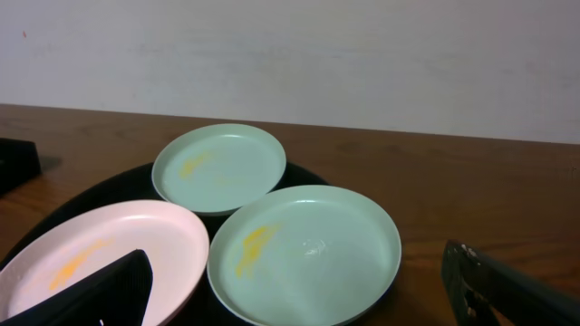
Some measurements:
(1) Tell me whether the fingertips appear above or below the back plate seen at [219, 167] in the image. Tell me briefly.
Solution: The fingertips appear below the back plate seen at [219, 167] in the image.
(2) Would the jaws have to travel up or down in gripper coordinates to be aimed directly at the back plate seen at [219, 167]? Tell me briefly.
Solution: It's down.
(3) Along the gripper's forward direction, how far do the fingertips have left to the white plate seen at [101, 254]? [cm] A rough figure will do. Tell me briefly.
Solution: 16 cm or so.
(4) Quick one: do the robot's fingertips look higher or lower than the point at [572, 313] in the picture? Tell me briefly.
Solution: The robot's fingertips are higher in the picture.
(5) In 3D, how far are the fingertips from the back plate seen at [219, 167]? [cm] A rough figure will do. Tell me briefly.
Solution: My estimate: 34 cm.
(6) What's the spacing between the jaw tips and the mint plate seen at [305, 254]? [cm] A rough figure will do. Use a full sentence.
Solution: The fingertips are 21 cm from the mint plate seen at [305, 254].
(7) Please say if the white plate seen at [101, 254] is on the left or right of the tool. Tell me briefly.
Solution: Left for the white plate seen at [101, 254].
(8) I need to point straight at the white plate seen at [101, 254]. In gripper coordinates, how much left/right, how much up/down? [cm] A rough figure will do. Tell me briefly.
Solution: Move 20 cm to the left and 14 cm down.
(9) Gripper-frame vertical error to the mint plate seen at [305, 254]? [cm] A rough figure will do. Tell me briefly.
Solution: You'd move 14 cm down.
